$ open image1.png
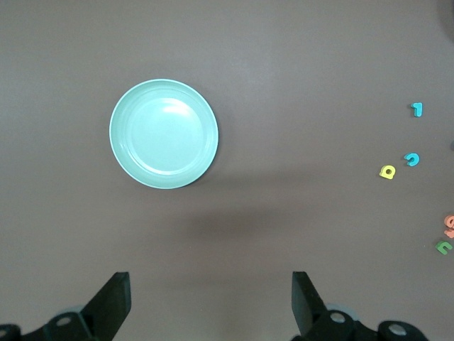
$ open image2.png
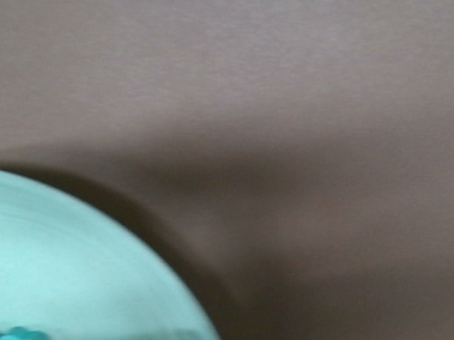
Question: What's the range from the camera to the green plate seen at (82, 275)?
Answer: approximately 164 millimeters

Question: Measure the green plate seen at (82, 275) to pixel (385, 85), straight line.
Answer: approximately 126 millimeters

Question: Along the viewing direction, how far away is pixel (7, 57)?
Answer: approximately 162 millimeters

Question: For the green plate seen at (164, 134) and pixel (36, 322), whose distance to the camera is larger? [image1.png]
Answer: pixel (36, 322)

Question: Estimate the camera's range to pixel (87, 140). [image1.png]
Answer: approximately 524 millimeters

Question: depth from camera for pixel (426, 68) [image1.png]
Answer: approximately 497 millimeters

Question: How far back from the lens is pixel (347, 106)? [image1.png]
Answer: approximately 510 millimeters

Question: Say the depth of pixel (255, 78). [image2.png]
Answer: approximately 163 millimeters

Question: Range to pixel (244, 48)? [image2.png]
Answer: approximately 162 millimeters

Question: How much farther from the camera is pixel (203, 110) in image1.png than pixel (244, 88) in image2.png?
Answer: 336 millimeters

